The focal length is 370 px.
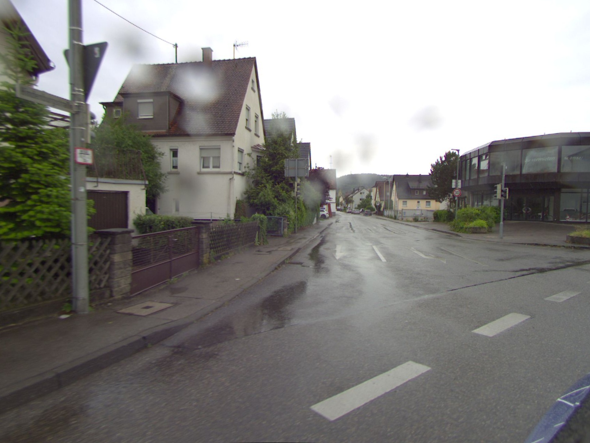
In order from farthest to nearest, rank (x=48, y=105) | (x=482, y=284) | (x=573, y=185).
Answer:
1. (x=573, y=185)
2. (x=482, y=284)
3. (x=48, y=105)

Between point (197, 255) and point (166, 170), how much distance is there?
45.3 ft

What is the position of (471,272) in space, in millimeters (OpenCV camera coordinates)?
(4380, 1228, 9416)

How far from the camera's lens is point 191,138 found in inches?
812

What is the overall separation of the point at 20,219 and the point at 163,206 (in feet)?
54.6

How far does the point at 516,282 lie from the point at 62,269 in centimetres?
867

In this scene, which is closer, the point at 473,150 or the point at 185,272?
the point at 185,272

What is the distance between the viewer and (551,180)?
102 feet

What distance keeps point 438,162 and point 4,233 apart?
46.9 meters

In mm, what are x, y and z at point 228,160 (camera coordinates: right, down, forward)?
(-3789, -3306, 20407)

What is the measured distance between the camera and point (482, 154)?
39.4m

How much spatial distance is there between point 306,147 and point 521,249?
42.2 meters

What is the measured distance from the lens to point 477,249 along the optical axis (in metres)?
15.1

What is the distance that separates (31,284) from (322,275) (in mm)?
5735

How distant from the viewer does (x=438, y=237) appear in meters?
21.0

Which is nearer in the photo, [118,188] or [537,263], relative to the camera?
[118,188]

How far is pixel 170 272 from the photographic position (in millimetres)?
7288

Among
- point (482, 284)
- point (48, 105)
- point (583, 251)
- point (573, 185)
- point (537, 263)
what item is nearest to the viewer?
point (48, 105)

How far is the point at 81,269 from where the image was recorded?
4.77 metres

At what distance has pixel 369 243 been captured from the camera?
664 inches

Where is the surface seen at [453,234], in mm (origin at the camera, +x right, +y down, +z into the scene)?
(9902, 815, 23627)

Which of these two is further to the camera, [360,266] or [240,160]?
[240,160]

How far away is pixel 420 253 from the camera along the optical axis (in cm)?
1323
